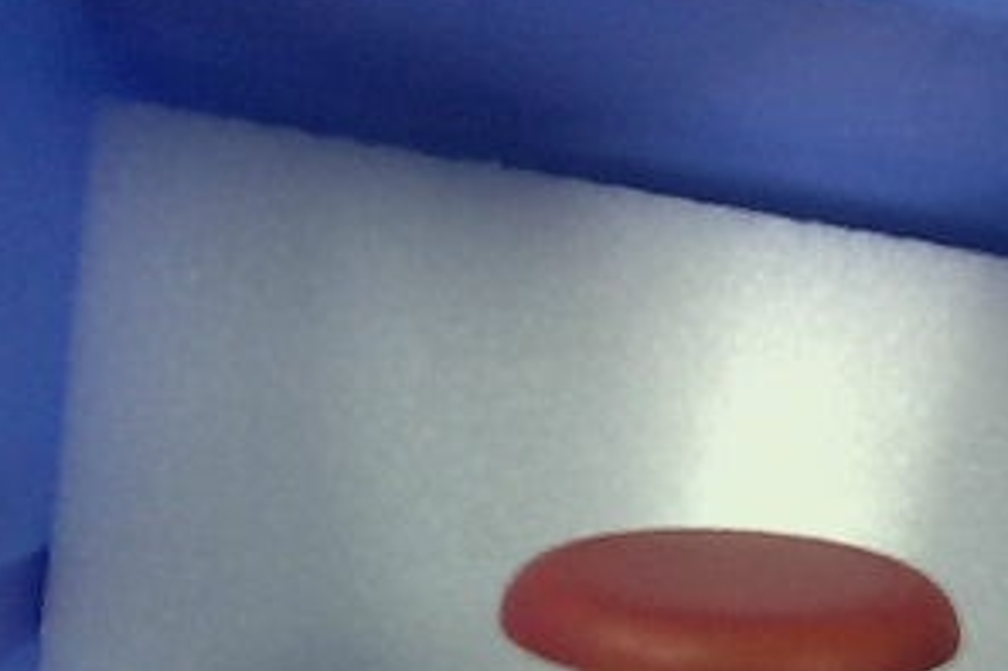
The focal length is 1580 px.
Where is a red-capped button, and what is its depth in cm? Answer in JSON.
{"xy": [713, 638], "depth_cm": 13.3}
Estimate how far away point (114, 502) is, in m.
0.186
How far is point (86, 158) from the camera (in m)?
0.173
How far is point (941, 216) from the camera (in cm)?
17.4
